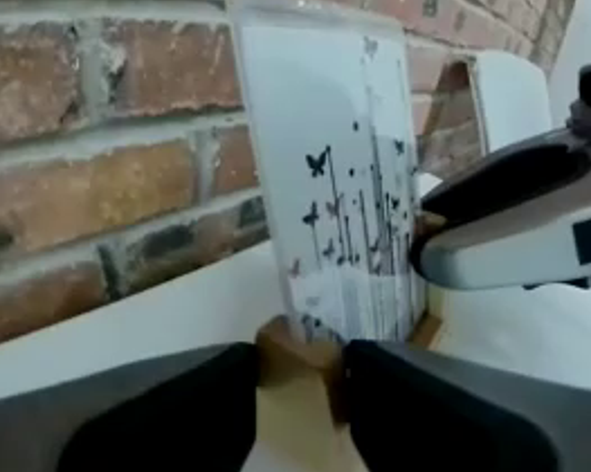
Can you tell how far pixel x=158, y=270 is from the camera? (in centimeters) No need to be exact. Close to 21 cm.
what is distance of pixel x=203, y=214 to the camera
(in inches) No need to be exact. I'd estimate 9 in.
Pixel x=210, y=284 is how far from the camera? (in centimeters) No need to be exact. That's 20 cm.
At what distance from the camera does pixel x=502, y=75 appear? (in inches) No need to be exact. It's roughly 15 in from the lens.
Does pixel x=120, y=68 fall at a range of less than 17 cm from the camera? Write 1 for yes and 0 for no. 1
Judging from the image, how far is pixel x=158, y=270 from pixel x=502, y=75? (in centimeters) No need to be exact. My estimate is 47 cm.
